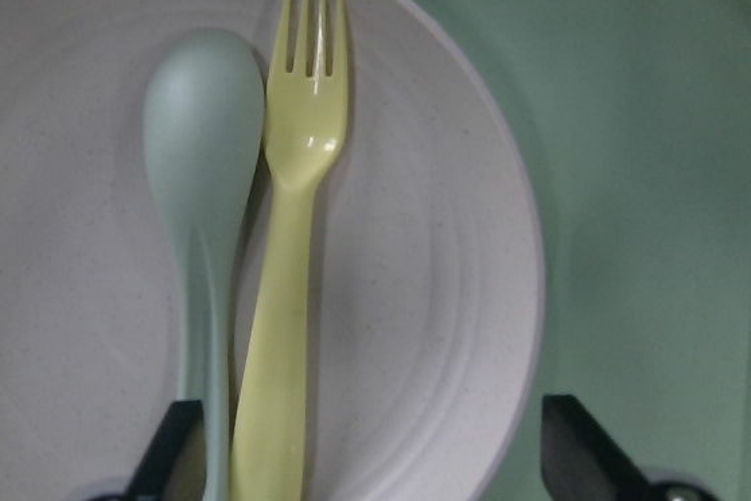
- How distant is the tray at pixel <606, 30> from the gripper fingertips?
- Approximately 142 millimetres
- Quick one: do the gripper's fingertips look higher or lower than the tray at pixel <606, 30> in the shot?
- Lower
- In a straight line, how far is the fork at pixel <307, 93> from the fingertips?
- Approximately 96 millimetres
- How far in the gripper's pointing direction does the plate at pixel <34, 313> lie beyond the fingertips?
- Approximately 42 millimetres
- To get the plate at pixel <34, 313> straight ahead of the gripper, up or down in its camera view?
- Up
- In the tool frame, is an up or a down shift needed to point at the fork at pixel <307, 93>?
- Up
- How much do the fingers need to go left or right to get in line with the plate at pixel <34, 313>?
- Left by 106 millimetres
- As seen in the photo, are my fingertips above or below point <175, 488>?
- Above
